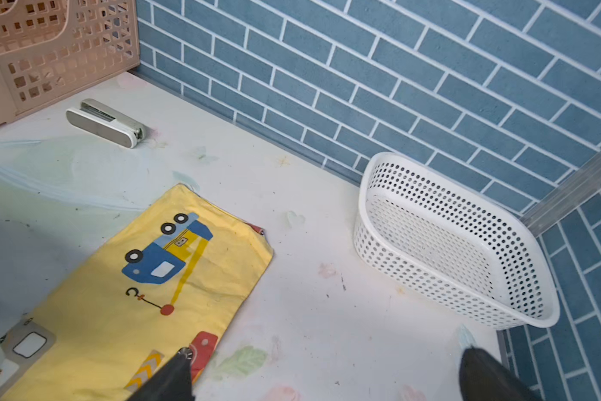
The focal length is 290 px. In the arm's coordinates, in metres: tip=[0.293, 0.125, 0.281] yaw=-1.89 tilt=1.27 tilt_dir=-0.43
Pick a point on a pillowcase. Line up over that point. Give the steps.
Pillowcase: at (171, 287)
Where the gripper would land: below the picture
Gap right in the picture ≈ -0.104 m
Gap up in the picture ≈ 0.149 m
Picture right, in the arm's axes = (cos(yaw), sin(yaw)) = (cos(-1.89), sin(-1.89)) = (-0.314, -0.949)
Picture up, in the arm's axes = (-sin(yaw), cos(yaw)) = (0.949, -0.314)
Move = gap right × picture right + gap up × picture up = -0.104 × (-0.314, -0.949) + 0.149 × (0.949, -0.314) = (0.174, 0.052) m
New position = tip + move = (0.293, 0.125) + (0.174, 0.052) = (0.467, 0.177) m
Length of the move = √(0.174² + 0.052²) = 0.182 m
Lined up already (within 0.02 m)? 0.182 ≥ 0.02, so no
